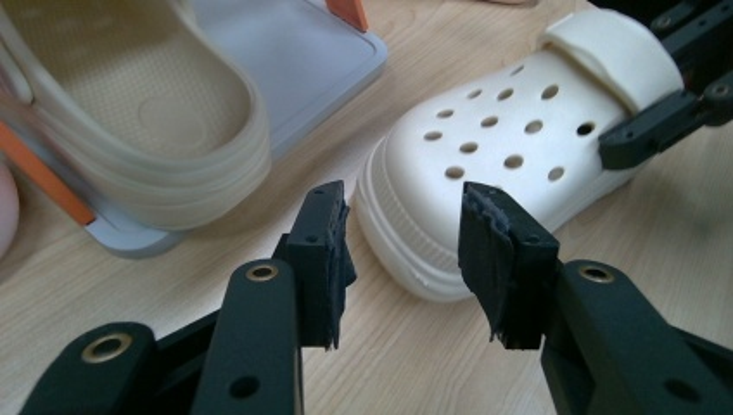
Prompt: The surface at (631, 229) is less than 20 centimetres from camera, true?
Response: no

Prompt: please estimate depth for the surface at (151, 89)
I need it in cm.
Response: 19.7 centimetres

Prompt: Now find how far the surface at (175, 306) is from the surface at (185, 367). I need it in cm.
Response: 13.7 centimetres

